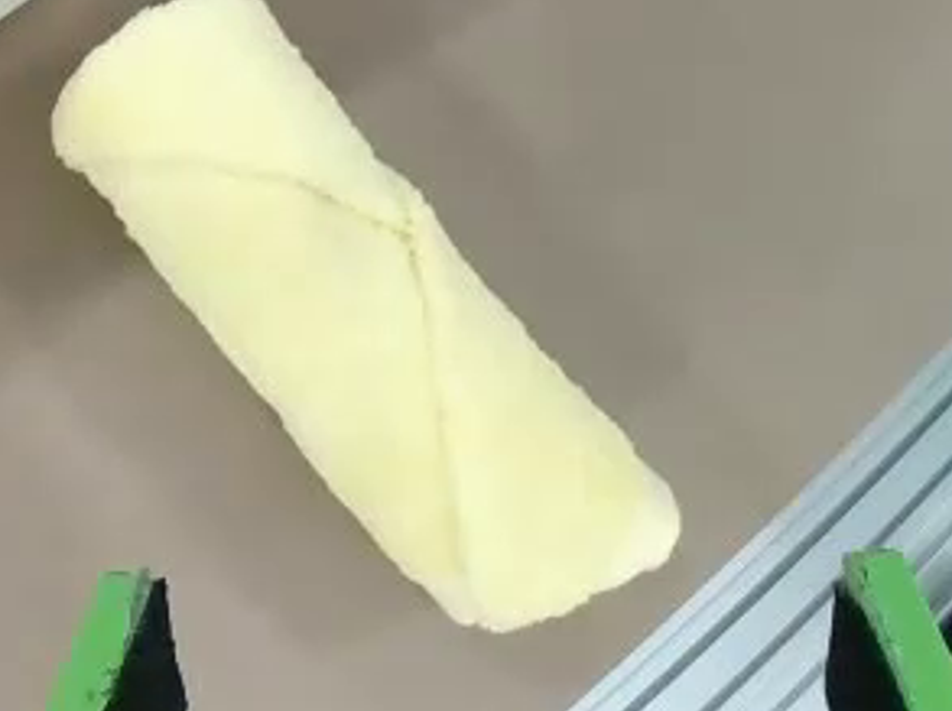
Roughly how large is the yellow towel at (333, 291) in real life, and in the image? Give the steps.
Real span ~ 22.0 cm
Edges: (118, 34), (590, 597)
Span in pixels = sqrt((590 - 118)**2 + (597 - 34)**2) = 735 px
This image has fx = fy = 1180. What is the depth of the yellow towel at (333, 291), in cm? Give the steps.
Depth = focal length * real span / span in pixels = 1180 * 22.0 / 735 = 35.3 cm
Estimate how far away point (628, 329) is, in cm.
42.4
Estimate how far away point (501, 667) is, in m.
0.40
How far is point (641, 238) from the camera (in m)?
0.43
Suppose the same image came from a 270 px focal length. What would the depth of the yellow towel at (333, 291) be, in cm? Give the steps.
Depth = focal length * real span / span in pixels = 270 * 22.0 / 735 = 8.1 cm
